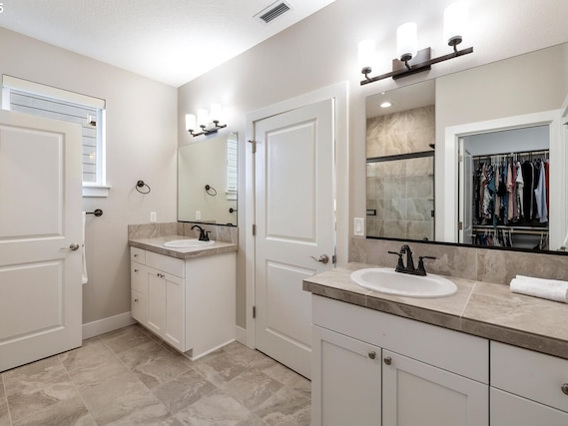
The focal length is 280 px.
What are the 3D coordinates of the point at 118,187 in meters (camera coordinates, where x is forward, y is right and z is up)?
(2.80, -1.71, 0.27)

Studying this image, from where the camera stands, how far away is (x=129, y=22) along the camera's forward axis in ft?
6.86

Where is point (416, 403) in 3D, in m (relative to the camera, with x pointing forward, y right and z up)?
(1.11, 0.53, -0.76)

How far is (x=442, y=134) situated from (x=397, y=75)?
1.48 ft

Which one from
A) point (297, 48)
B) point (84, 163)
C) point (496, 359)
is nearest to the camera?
point (496, 359)

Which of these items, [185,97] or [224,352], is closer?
[224,352]

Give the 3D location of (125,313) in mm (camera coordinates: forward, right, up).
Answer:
(2865, -1676, -1063)

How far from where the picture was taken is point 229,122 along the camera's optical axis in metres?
2.66

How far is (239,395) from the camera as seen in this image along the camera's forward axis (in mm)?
1840

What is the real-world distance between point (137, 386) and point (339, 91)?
8.15 ft

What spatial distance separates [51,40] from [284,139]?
7.22 ft

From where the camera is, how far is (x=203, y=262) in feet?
7.57

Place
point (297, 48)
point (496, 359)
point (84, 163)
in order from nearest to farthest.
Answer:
1. point (496, 359)
2. point (297, 48)
3. point (84, 163)

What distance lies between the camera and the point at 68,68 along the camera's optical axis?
249cm

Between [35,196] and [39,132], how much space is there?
0.52 m

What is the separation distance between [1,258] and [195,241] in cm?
145

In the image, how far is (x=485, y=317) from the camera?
0.99 m

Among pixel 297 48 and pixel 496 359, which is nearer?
pixel 496 359

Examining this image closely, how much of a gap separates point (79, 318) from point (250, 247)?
1649mm

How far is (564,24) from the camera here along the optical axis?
4.10 ft

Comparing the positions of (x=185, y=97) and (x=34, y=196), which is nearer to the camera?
(x=34, y=196)

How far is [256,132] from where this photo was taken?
239cm

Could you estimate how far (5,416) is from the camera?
63.3 inches
